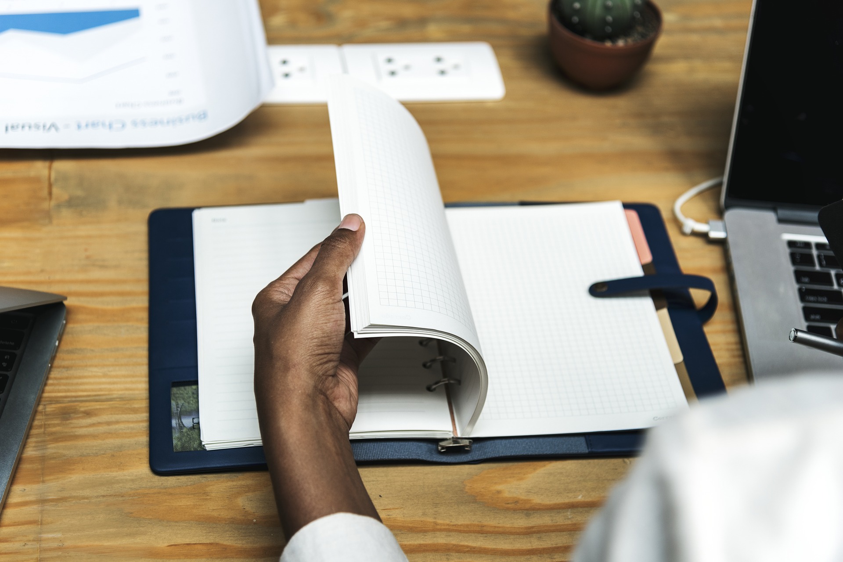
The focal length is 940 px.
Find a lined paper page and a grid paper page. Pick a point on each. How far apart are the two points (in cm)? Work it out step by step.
Lined paper page: at (232, 296), depth ≈ 58.9 cm
Grid paper page: at (396, 216), depth ≈ 53.4 cm
Difference in the image plane ≈ 11.4 cm
Depth difference = 58.9 - 53.4 = 5.5 cm
Distance = √(difference in the image plane² + depth difference²) = √(11.4² + 5.5²) = 12.7 cm
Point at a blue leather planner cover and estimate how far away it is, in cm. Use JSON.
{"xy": [182, 367], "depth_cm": 56.1}
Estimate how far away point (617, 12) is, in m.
0.712
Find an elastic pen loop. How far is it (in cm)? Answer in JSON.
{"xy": [659, 285], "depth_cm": 61.3}
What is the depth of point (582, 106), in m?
0.768
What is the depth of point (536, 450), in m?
0.552
